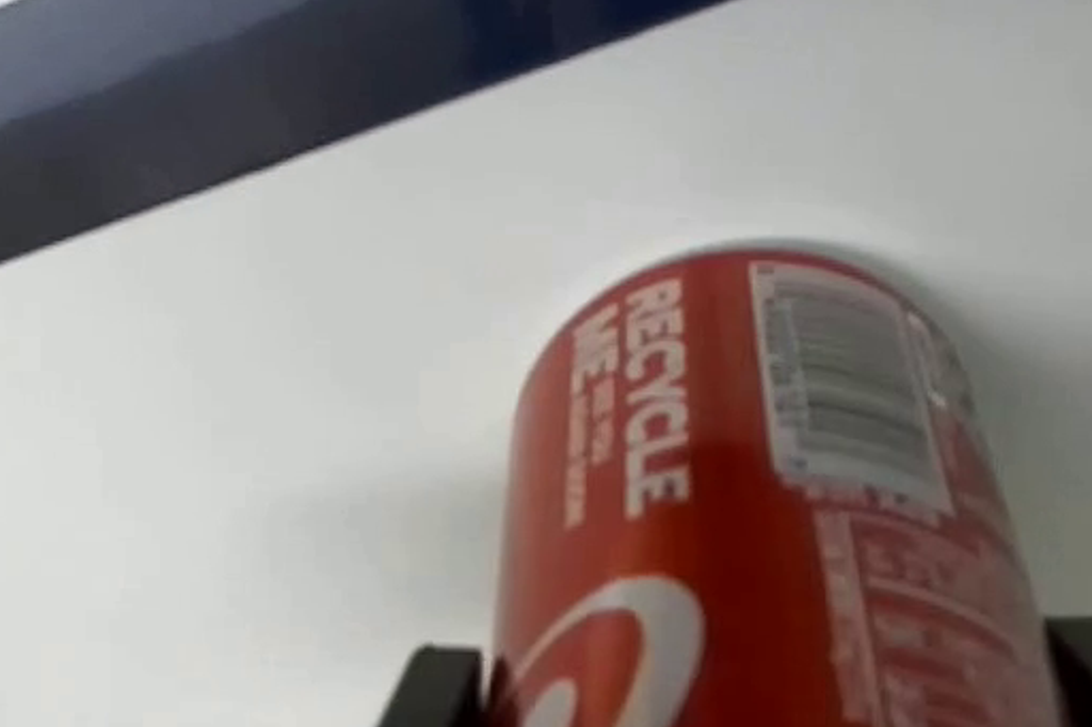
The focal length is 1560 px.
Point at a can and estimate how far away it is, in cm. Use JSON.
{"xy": [781, 644], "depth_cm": 13.3}
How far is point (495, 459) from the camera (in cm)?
20.1
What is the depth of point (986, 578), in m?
0.147
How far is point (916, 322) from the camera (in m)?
0.177
